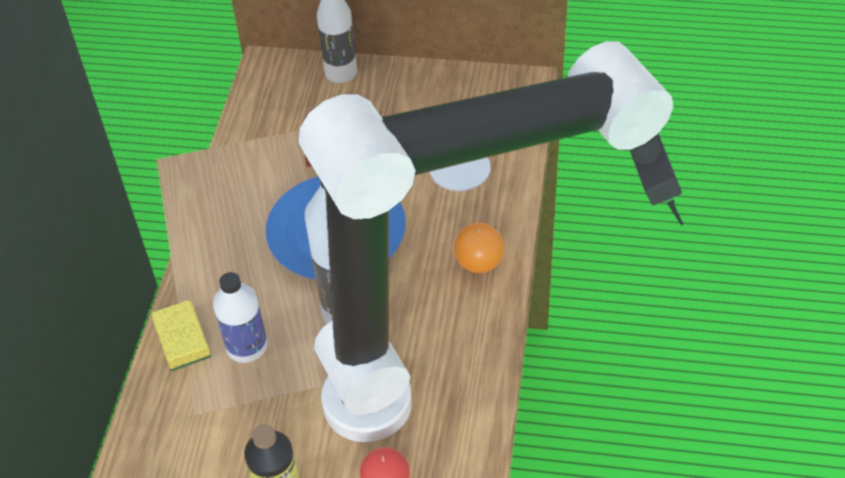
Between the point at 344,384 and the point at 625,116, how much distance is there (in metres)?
0.520

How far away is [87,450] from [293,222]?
949 mm

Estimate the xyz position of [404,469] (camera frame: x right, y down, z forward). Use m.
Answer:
(-0.025, 0.316, 1.699)

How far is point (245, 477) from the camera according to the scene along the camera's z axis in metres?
1.761

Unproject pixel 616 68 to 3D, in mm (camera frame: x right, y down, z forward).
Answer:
(252, -222, 1614)

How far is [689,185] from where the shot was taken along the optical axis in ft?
10.423

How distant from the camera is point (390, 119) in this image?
144.3cm

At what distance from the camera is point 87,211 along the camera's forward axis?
257.1 centimetres

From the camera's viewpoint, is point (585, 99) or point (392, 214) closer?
point (585, 99)

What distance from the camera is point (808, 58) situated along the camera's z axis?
346.0cm

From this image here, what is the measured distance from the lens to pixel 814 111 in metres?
3.328

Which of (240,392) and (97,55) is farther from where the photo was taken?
(97,55)

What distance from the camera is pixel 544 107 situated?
1.538 m

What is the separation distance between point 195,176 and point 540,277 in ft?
3.024

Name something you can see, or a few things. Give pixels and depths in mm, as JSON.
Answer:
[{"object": "sponge", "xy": [180, 335], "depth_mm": 1886}]

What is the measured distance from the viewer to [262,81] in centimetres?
228.5

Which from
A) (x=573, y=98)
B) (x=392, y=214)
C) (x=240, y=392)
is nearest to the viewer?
(x=573, y=98)

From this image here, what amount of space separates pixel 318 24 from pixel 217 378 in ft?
2.244
